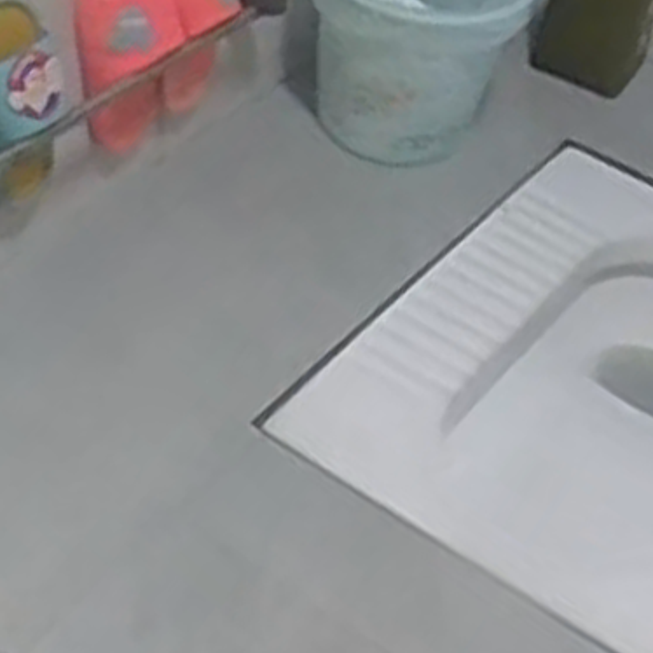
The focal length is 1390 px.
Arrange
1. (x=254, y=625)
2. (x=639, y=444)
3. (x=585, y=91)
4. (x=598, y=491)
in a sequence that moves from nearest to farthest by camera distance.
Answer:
(x=254, y=625), (x=598, y=491), (x=639, y=444), (x=585, y=91)

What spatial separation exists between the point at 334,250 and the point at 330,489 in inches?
12.26

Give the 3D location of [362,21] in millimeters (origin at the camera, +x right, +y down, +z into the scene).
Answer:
(35, -295, 1327)

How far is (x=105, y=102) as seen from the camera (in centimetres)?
123.2

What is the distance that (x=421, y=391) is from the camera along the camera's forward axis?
121.9 cm

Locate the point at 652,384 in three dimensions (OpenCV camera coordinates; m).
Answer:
(0.336, 0.059, 1.444)

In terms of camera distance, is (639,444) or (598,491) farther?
(639,444)

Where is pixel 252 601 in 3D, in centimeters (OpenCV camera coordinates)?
(-5.5, 20.2, 105.2)

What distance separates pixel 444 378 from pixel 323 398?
137mm

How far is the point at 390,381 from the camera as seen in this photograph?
3.981 ft

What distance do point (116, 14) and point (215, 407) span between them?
34.7 centimetres

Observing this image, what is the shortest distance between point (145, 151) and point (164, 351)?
0.691 feet

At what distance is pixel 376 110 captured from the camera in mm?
1397

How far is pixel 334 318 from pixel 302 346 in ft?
0.16

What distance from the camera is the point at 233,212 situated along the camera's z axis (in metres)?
1.34

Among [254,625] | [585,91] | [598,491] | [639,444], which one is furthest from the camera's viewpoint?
[585,91]

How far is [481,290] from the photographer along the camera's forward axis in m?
1.40

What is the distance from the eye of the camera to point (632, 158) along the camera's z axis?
1566 millimetres

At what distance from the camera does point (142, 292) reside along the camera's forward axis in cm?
128.5

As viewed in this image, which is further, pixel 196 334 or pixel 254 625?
pixel 196 334

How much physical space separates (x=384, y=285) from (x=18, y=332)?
1.171 ft

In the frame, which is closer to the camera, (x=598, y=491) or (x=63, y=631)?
(x=63, y=631)

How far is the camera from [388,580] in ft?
3.46
